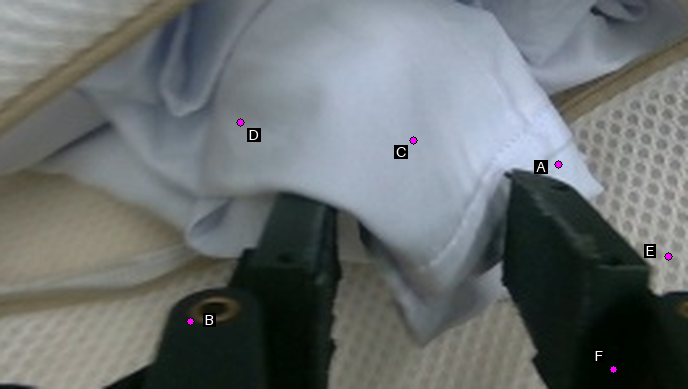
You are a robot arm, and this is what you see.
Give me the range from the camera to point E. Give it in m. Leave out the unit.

0.138

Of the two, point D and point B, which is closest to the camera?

point B

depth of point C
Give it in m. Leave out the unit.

0.094

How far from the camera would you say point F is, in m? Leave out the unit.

0.071

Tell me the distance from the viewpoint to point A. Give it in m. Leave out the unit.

0.107

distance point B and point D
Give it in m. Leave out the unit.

0.040

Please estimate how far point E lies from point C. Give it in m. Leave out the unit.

0.086

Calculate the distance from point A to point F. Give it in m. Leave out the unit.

0.046

